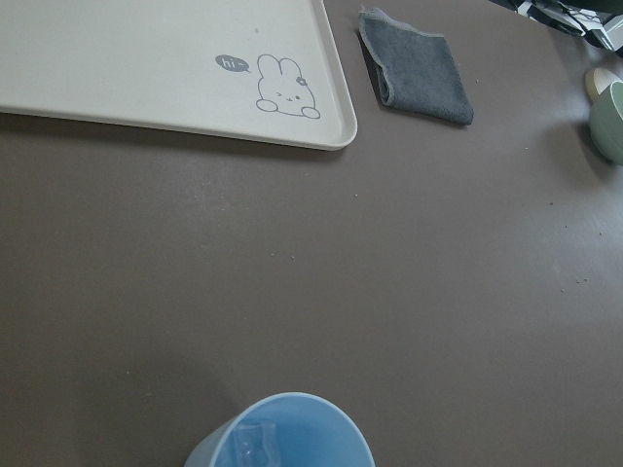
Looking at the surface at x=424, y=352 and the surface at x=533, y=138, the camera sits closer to the surface at x=424, y=352.
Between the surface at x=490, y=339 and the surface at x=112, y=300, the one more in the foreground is the surface at x=112, y=300.
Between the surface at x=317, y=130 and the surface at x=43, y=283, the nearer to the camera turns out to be the surface at x=43, y=283.
